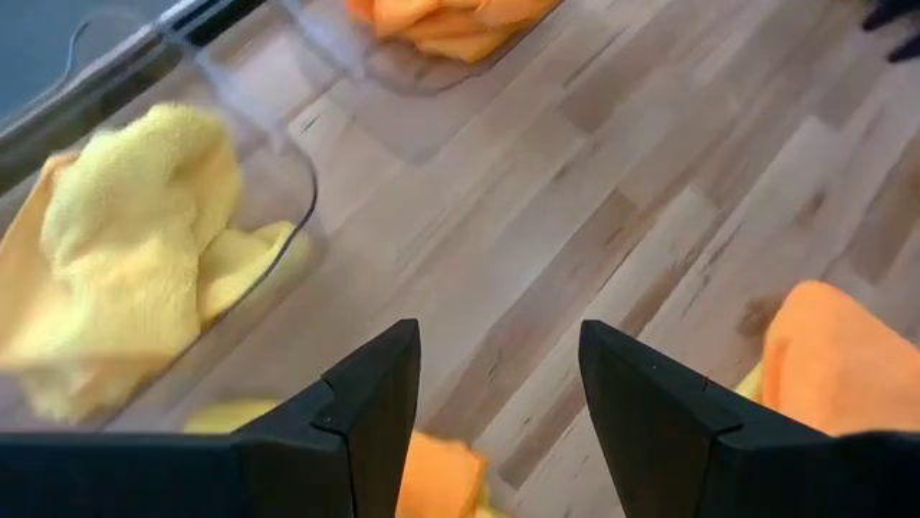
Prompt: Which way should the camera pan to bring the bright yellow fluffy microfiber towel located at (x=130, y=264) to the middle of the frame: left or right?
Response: left

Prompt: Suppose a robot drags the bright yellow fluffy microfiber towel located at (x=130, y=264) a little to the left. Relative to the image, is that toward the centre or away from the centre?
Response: away from the centre

